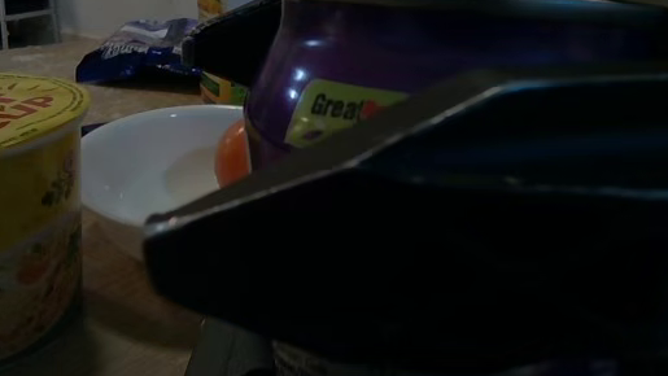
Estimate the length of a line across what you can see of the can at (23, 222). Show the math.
True size ≈ 12.5 cm
Edges: (23, 75), (23, 353)
Size in the image = 353 - 75 = 278 px
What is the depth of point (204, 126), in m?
0.365
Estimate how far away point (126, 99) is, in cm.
49.9
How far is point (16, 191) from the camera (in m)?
0.192
